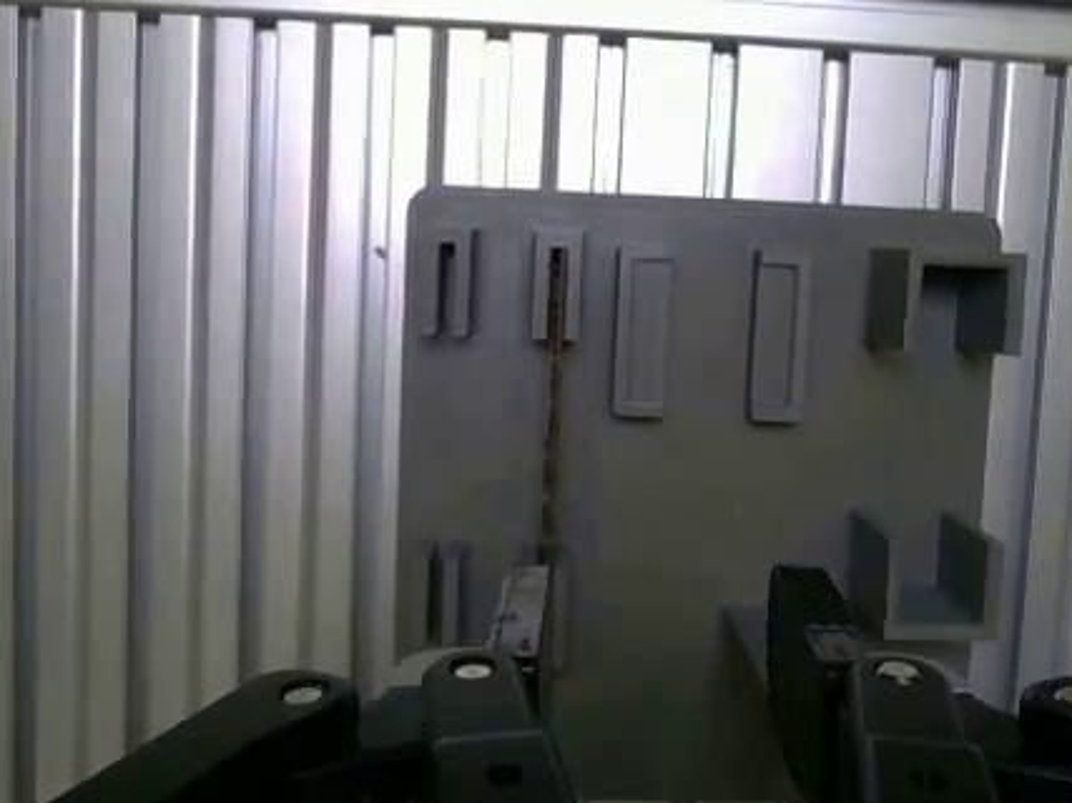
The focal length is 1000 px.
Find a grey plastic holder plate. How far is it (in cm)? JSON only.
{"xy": [774, 400], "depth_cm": 33.8}
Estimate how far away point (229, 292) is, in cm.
34.4
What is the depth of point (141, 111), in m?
0.342
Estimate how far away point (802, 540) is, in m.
0.350
